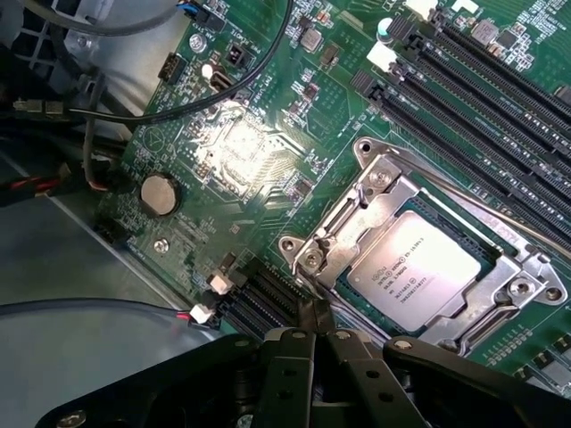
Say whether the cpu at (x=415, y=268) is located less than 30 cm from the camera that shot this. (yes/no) yes
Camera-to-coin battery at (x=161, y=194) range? 17.5 cm
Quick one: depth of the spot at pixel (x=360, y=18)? 13.7 cm
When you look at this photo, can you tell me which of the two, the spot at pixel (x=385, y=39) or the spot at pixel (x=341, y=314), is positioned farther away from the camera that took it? the spot at pixel (x=341, y=314)
